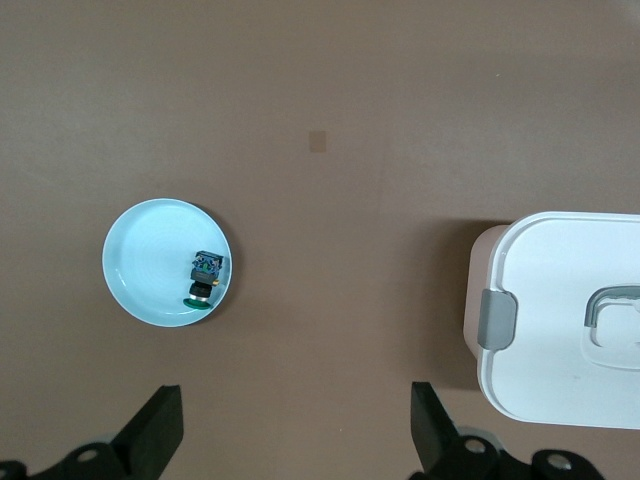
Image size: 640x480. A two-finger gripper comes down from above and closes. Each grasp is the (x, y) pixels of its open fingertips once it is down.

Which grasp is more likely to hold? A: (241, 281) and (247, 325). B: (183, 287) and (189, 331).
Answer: B

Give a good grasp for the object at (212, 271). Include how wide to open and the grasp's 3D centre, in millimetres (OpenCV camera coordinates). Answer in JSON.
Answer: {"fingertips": [[188, 259], [230, 303]], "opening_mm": 87, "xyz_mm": [-164, 53, 557]}

